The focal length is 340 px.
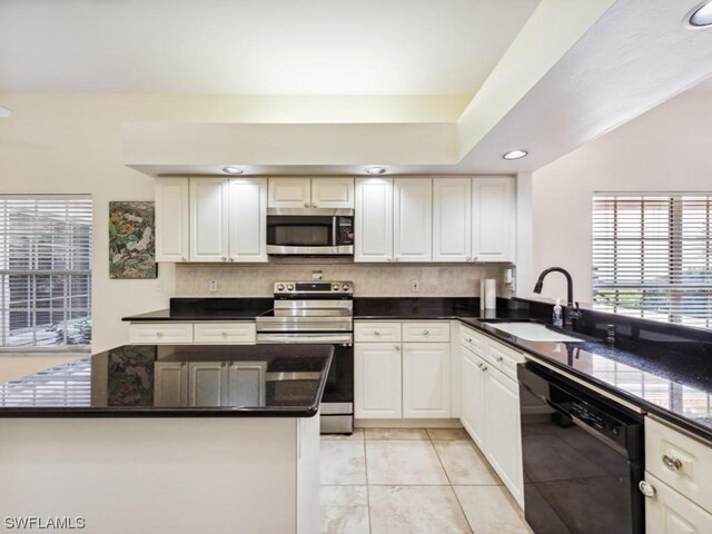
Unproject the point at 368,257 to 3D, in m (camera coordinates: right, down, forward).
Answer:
(0.12, -0.09, 3.11)

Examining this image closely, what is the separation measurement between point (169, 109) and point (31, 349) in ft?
8.94

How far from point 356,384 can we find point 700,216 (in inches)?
149

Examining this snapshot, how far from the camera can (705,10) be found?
1072mm

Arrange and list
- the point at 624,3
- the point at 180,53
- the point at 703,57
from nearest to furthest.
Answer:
the point at 624,3 < the point at 703,57 < the point at 180,53

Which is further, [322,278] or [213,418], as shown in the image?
[322,278]

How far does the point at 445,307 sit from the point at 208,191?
251 cm

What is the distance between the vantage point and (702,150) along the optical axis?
131 inches

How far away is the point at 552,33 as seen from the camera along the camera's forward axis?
1372 mm

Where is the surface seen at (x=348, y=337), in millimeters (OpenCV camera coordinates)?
(-61, 599, 2863)

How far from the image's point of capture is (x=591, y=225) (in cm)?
335

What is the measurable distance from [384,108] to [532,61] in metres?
1.84

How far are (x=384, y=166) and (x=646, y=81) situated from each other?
1704 millimetres

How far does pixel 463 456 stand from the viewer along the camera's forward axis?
8.16 ft

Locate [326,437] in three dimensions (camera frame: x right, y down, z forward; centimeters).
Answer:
(-24, 140, 277)

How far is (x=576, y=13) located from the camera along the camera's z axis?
1.22m

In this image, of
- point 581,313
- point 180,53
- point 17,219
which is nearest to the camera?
point 581,313

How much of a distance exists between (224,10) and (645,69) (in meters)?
2.31

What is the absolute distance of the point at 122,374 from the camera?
4.22 ft

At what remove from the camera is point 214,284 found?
3387mm

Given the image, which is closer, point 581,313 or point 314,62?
point 581,313

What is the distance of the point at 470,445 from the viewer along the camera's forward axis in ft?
8.70

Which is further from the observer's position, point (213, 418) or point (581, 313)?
point (581, 313)
